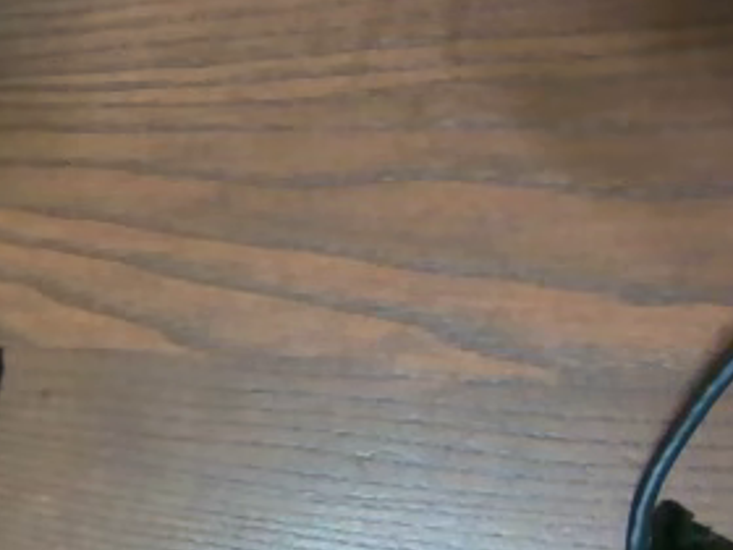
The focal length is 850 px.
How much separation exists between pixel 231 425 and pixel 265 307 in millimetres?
37

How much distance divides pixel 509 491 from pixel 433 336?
44mm

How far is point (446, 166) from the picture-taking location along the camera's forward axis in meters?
0.238

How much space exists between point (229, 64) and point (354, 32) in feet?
0.129

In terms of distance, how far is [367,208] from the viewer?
24.3cm

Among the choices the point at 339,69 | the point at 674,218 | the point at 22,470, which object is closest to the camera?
the point at 674,218

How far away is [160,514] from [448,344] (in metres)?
0.104

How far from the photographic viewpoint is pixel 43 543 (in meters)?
0.268

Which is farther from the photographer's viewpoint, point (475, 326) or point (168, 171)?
point (168, 171)

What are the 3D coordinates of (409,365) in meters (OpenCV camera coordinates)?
(0.011, 0.025, 0.238)

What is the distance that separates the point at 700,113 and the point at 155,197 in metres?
0.150

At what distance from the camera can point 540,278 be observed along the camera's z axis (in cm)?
23.0

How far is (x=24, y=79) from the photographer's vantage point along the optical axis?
11.00 inches

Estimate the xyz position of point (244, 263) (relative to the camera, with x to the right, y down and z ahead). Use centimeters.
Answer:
(-3.7, -0.3, 25.3)

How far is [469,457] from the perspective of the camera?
0.761 ft

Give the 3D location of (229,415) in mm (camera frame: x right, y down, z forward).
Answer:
(-42, 42, 252)

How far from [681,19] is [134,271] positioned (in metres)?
0.164

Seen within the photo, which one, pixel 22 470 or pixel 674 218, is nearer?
pixel 674 218

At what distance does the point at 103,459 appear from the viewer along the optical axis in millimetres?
263

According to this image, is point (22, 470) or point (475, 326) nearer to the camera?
point (475, 326)

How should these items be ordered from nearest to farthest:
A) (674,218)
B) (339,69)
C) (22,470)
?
(674,218) → (339,69) → (22,470)

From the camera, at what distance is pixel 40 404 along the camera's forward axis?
0.888 ft

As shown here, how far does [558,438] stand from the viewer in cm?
22.7
